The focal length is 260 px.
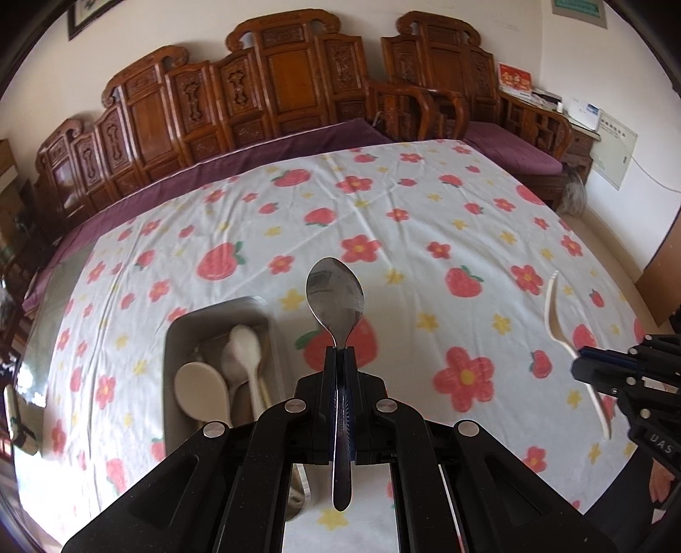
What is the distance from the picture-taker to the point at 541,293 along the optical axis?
28.0 cm

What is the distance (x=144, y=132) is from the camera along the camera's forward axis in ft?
2.684

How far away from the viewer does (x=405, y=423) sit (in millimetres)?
70

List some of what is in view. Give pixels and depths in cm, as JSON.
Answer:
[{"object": "metal spoon", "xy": [335, 297], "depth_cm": 14.4}, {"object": "grey utensil box", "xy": [179, 332], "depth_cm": 24.3}]

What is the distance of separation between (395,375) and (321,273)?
14.5 centimetres

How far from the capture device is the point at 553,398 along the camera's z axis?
196 millimetres

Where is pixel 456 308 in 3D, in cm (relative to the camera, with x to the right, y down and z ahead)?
(13.4, 2.2, 28.2)

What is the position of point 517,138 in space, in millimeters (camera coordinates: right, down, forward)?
(873, -742, 906)

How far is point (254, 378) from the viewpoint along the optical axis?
0.235 m

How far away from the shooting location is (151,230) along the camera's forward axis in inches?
18.16

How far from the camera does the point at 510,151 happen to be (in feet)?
2.515

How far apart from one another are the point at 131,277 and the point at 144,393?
0.250 meters

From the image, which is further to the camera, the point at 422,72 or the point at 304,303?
the point at 422,72

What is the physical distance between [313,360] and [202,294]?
0.191 metres

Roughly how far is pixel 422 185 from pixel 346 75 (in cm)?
91.5

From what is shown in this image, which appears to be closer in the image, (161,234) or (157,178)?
(161,234)

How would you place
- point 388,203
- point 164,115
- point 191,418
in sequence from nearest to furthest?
point 191,418 < point 388,203 < point 164,115

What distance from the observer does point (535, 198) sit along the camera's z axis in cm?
42.1
